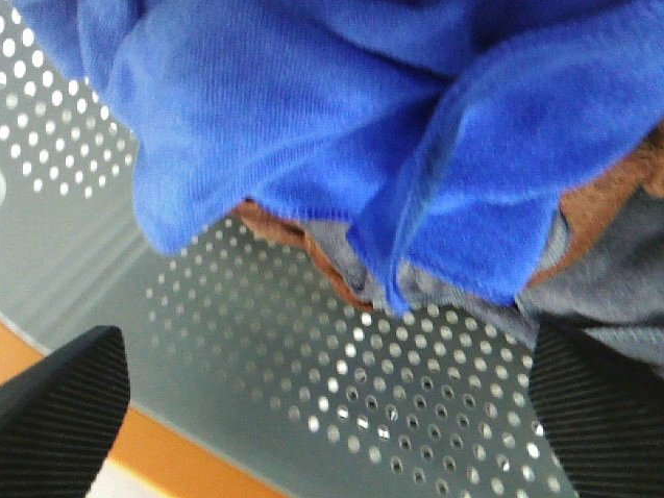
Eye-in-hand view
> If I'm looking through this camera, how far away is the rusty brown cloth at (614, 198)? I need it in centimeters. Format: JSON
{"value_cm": 18}
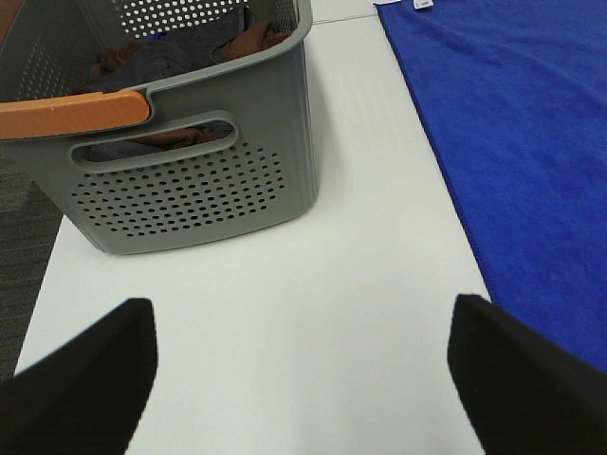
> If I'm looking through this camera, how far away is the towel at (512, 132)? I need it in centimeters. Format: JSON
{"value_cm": 50}
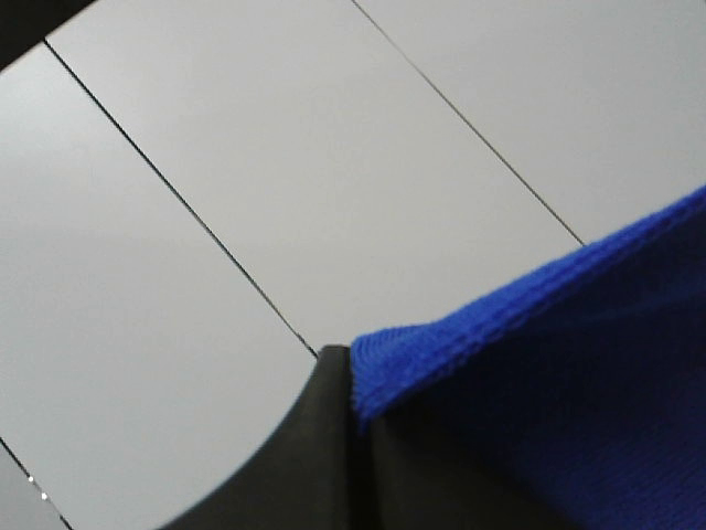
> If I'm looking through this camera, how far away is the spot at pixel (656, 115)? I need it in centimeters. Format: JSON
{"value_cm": 83}
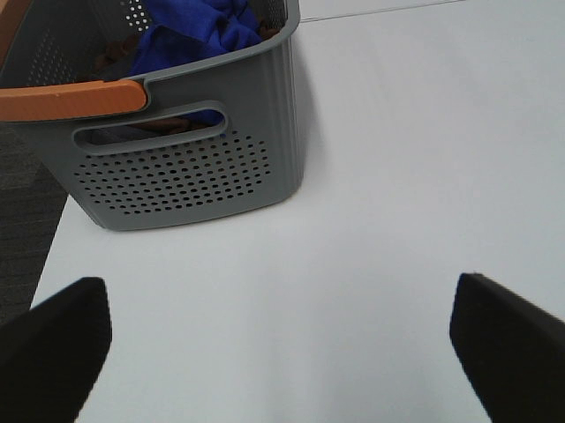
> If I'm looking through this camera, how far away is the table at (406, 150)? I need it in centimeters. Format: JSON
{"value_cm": 49}
